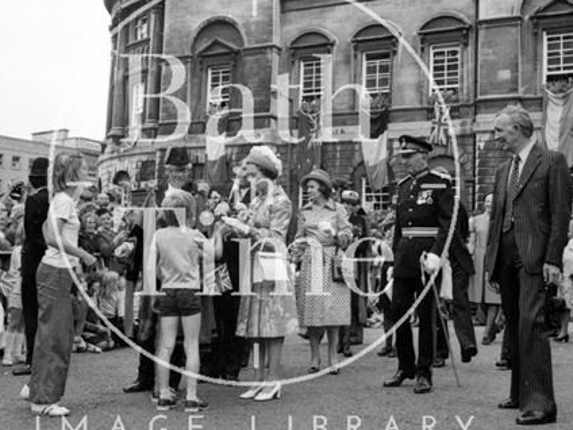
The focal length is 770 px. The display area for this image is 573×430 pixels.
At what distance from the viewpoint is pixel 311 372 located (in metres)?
9.00

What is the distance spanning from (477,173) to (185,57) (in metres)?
13.7

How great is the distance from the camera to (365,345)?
12.0 metres

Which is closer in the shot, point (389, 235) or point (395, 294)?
point (395, 294)

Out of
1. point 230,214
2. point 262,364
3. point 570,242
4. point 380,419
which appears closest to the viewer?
point 380,419

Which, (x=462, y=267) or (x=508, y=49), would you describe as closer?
(x=462, y=267)

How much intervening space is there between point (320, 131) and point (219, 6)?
25.0 feet

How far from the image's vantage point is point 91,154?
49.3 meters

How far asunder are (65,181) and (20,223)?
4.14 metres

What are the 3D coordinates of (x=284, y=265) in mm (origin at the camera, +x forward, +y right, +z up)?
(7381, -21, -485)

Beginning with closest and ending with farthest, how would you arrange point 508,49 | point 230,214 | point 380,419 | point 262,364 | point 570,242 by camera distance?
point 380,419
point 262,364
point 230,214
point 570,242
point 508,49

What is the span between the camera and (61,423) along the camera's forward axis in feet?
19.4

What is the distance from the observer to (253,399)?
7186 mm

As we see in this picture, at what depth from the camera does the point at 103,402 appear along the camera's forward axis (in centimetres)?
693

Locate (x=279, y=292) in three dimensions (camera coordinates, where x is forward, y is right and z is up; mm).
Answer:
(7352, -72, -740)

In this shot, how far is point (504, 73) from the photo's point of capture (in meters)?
28.4

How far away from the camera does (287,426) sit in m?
5.96

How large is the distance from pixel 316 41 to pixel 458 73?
20.0 feet

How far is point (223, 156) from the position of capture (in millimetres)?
31546

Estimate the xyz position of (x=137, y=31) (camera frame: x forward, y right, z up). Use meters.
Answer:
(40.93, -8.04, 9.86)

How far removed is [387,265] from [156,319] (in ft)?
21.3

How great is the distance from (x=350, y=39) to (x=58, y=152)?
1019 inches
